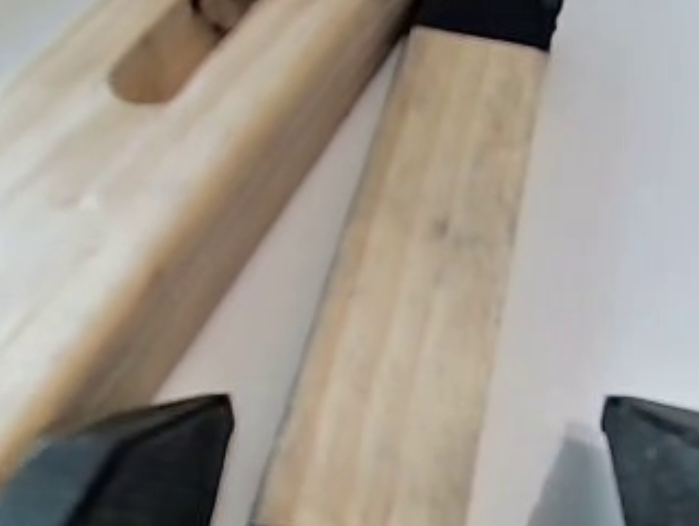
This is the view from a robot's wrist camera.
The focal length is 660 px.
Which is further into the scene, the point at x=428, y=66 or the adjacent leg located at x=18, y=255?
the point at x=428, y=66
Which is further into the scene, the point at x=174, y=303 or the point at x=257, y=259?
the point at x=257, y=259
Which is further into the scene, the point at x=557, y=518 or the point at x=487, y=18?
the point at x=487, y=18
